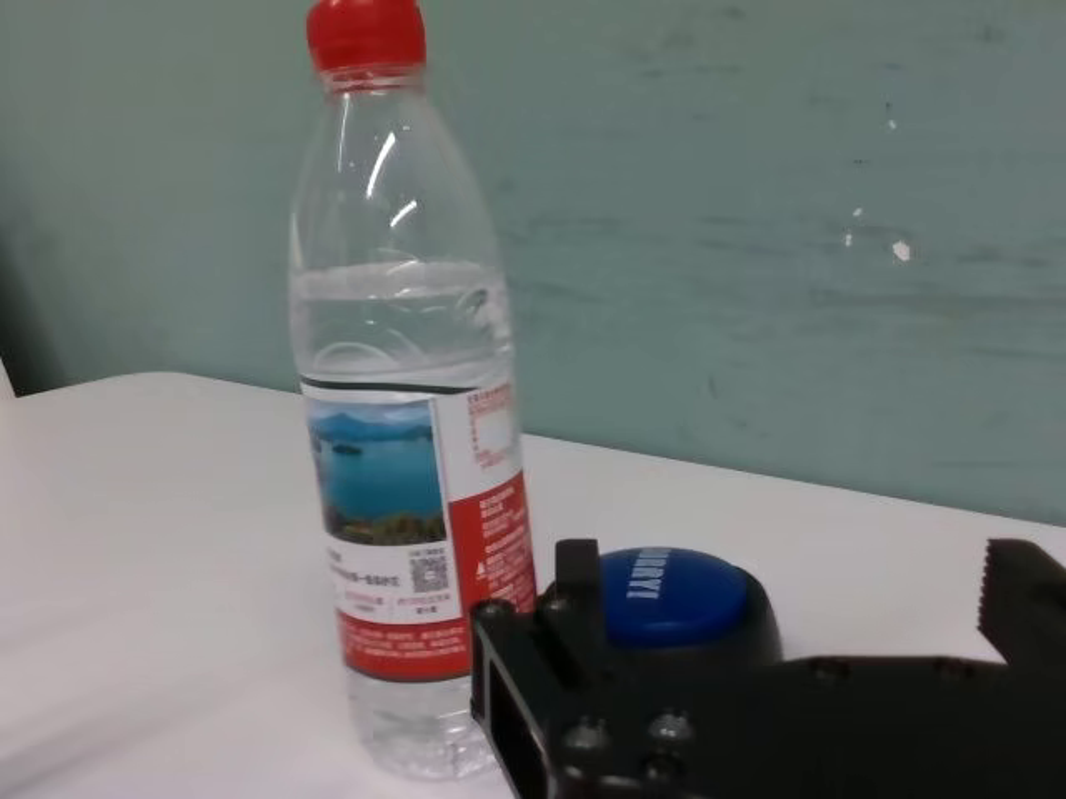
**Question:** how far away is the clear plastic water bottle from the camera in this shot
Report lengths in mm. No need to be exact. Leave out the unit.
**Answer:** 271

